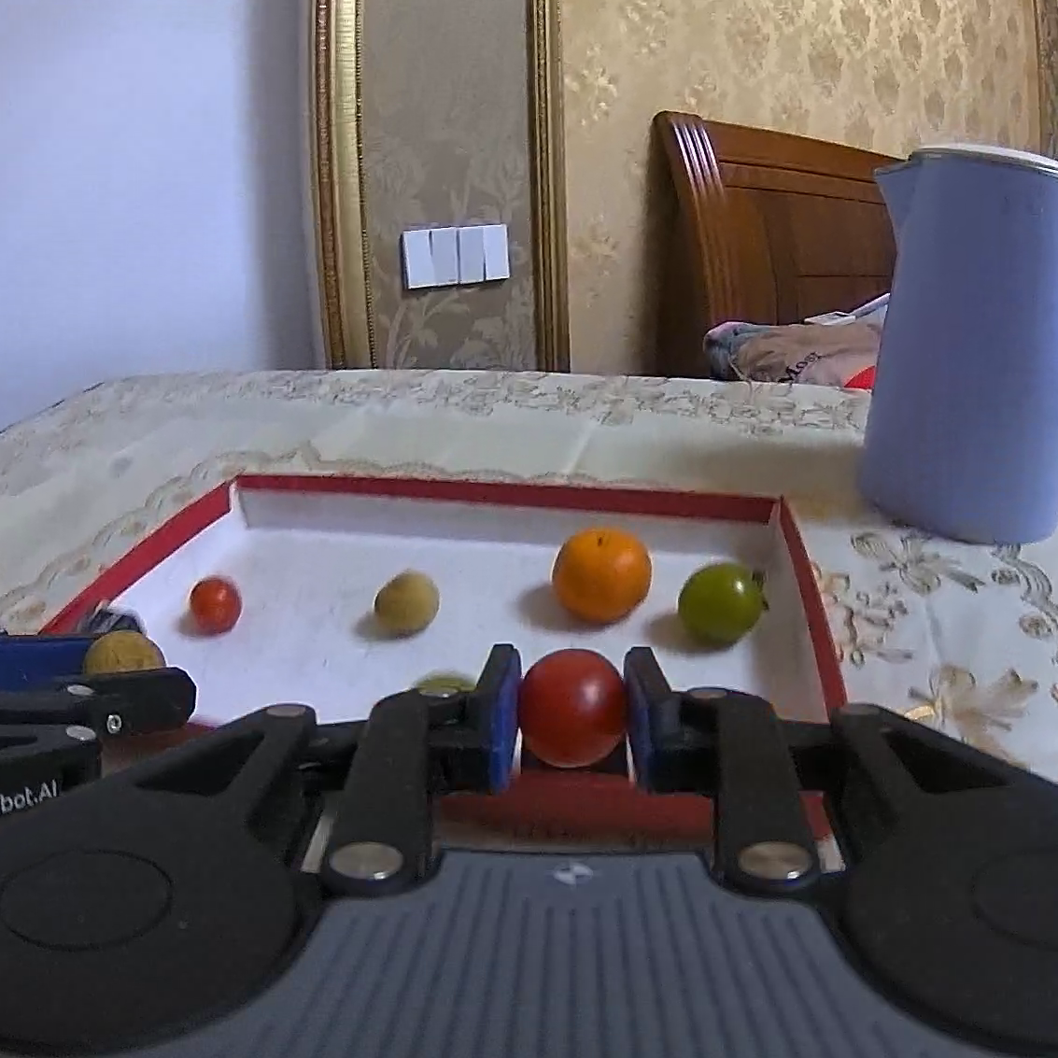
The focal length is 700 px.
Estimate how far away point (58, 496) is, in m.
0.444
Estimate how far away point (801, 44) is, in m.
1.298
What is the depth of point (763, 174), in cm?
126.4
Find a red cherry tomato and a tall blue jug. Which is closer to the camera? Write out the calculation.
Red cherry tomato: at (571, 698), depth ≈ 11.9 cm
Tall blue jug: at (987, 403), depth ≈ 34.6 cm
Depths: 11.9 < 34.6
Answer: red cherry tomato
